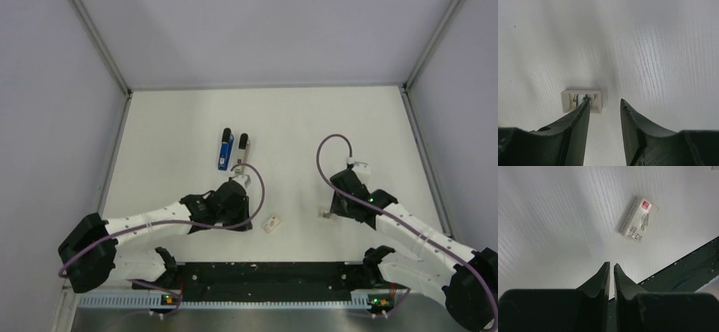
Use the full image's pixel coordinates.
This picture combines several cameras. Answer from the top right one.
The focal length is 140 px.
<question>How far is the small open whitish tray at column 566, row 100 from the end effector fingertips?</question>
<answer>6.9 centimeters.</answer>
